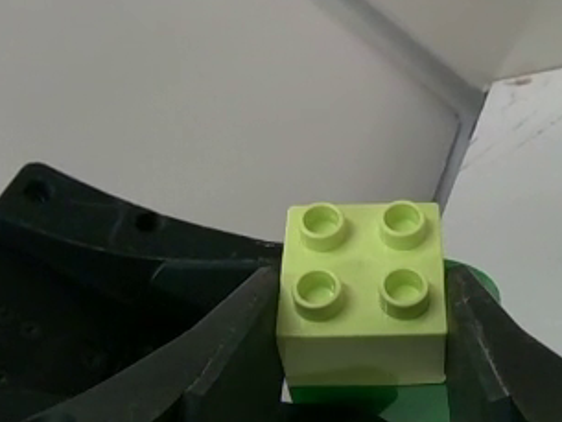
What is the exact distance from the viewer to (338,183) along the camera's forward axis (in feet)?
3.011

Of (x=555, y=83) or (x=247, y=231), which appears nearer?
(x=555, y=83)

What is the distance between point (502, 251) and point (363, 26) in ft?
1.163

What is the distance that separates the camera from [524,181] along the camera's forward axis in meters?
0.762

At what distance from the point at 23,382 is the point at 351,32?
787mm

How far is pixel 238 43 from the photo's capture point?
2.797 feet

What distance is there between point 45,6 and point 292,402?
0.690m

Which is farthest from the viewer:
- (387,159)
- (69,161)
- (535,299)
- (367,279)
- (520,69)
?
(387,159)

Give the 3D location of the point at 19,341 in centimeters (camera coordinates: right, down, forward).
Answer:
(-6.8, 3.4, 20.4)

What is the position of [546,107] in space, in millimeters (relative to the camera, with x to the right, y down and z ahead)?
(299, -117, 788)

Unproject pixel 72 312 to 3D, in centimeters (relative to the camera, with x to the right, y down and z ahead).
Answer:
(-5.7, 2.8, 21.4)

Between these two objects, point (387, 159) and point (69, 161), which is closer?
point (69, 161)

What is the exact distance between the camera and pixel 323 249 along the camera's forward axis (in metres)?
0.142

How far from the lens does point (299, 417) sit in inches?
5.99

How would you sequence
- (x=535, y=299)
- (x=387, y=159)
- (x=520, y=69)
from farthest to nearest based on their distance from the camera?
(x=387, y=159) > (x=520, y=69) > (x=535, y=299)

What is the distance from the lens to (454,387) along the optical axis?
120mm

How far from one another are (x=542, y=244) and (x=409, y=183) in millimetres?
298

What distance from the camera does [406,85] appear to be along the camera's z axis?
38.09 inches

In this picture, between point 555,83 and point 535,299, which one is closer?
point 535,299

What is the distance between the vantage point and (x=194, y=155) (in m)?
0.830

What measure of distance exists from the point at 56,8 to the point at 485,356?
745mm

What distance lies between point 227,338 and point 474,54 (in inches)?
32.59

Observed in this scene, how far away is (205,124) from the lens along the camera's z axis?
0.835 m
